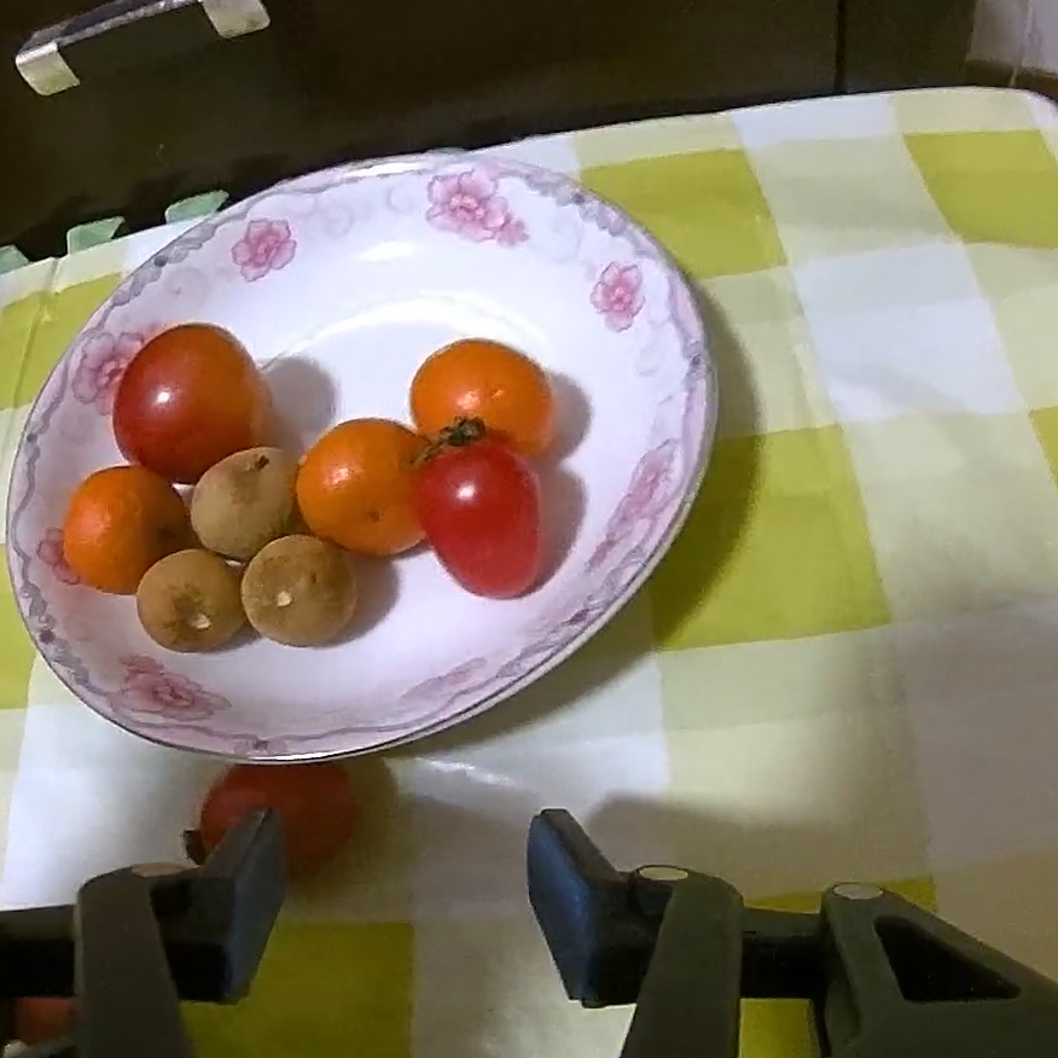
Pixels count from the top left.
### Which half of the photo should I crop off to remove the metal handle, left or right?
Left.

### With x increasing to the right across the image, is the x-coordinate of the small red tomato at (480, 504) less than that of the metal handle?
No.

